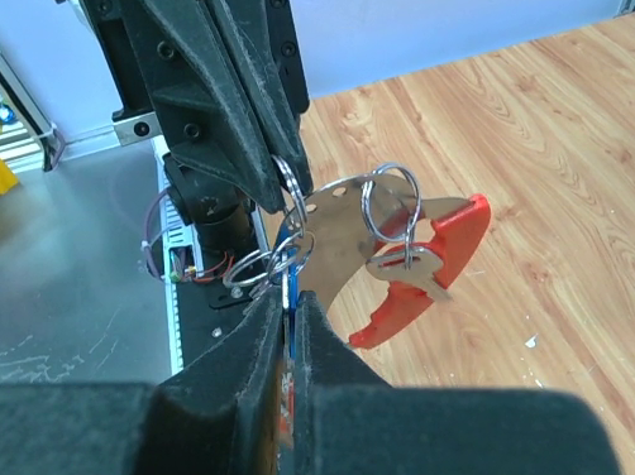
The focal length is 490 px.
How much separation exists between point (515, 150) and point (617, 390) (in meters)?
0.328

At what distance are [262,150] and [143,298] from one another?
0.492 meters

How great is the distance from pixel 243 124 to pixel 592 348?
1.522ft

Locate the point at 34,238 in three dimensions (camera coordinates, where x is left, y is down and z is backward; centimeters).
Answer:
(38.6, 0.1, -66.4)

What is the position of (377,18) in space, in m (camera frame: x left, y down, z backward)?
(-0.095, -0.347, -0.776)

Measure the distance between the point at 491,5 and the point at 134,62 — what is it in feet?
2.580

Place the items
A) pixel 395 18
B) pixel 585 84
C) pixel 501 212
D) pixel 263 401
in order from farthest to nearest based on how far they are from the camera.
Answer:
1. pixel 395 18
2. pixel 585 84
3. pixel 501 212
4. pixel 263 401

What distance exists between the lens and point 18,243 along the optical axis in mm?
660

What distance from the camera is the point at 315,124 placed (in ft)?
2.432

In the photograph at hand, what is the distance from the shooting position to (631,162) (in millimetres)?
615

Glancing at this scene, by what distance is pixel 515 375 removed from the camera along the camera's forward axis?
1.530 feet

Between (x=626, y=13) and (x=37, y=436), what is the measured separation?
3.591ft

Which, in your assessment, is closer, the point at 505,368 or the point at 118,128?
the point at 118,128

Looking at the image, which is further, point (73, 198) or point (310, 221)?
point (73, 198)

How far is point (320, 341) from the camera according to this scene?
10.1cm

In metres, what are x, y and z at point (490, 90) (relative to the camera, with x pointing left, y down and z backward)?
(-0.259, -0.221, -0.738)

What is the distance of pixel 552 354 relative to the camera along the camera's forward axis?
47.5 cm

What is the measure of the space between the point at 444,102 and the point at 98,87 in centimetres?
52.5

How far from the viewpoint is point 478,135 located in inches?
26.74

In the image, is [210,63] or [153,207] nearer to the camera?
[210,63]

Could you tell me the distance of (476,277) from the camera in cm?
54.0

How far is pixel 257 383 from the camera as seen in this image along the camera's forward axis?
3.16 inches

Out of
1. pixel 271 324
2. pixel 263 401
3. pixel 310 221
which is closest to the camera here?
pixel 263 401
